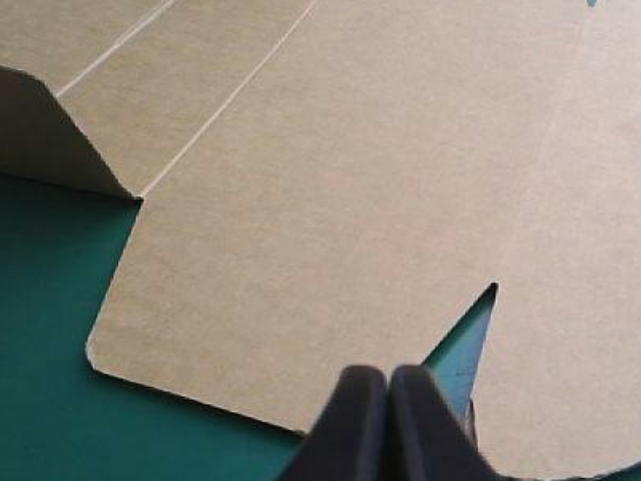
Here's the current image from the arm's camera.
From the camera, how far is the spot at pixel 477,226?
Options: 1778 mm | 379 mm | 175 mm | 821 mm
379 mm
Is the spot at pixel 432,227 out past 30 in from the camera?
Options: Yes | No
No
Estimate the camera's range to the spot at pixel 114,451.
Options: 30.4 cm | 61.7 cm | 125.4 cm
30.4 cm
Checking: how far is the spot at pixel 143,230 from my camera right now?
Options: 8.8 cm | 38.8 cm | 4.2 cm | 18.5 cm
38.8 cm
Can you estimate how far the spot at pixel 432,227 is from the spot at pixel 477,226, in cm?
2.2 cm
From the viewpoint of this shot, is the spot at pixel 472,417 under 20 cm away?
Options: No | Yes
No
